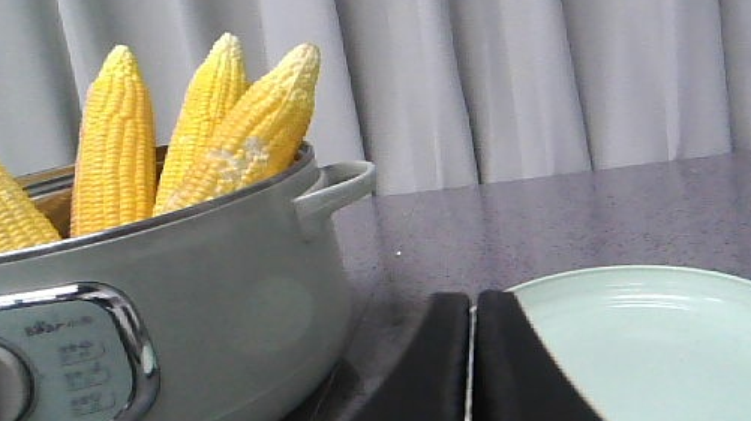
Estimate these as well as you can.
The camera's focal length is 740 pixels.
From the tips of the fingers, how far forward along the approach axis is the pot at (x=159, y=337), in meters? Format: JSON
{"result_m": 0.182}

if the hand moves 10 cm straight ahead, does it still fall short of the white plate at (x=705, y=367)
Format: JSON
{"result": true}

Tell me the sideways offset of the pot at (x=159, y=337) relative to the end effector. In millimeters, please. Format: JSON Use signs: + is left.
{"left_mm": 138}

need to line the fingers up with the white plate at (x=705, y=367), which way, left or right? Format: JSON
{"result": "right"}

